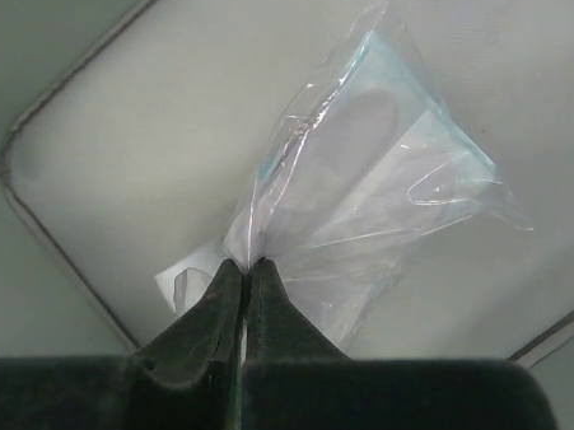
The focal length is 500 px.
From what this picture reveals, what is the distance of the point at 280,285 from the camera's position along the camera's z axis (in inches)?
4.75

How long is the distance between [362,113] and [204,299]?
78mm

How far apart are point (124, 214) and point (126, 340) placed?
5.4cm

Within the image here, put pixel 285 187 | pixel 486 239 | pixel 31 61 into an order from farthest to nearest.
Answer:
pixel 486 239, pixel 31 61, pixel 285 187

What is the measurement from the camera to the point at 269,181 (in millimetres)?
149

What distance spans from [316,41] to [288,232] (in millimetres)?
89

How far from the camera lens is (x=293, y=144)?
0.148 m

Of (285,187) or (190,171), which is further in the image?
(190,171)

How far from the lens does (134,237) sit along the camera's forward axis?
0.218 metres

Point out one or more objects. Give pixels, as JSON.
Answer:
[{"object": "clear plastic packet", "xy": [369, 194]}]

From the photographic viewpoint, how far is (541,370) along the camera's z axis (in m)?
0.191

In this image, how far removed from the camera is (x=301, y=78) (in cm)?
20.1

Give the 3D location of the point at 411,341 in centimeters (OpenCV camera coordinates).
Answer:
(5.2, 5.3, 21.0)

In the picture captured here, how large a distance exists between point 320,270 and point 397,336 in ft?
0.237

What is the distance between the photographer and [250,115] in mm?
206

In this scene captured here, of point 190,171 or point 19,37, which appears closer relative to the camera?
point 19,37

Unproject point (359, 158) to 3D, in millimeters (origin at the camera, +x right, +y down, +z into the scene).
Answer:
(22, -17, 154)

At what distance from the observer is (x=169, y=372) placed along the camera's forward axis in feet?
0.234
